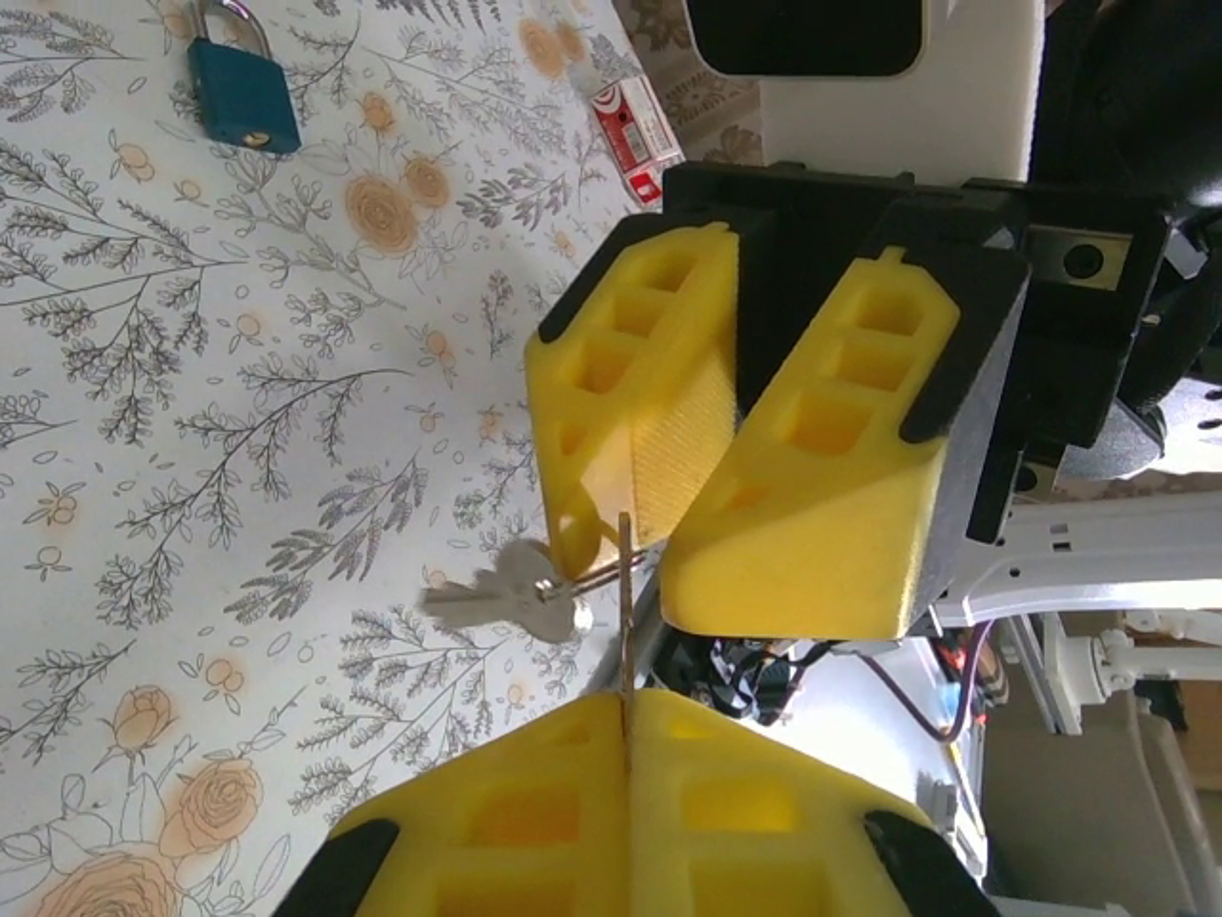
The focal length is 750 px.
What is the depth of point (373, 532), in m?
0.32
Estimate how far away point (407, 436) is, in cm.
34.0
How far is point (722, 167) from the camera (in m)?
0.15
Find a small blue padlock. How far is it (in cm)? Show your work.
Location: (239, 85)
Opposite edges: (194, 86), (280, 68)
Span in pixels = √((280 − 194)² + (86 − 68)²) = 88 px
Physical span ≈ 3.6 cm
Distance = focal length × physical span / span in pixels = 750 × 3.6 / 88 = 30.7 cm
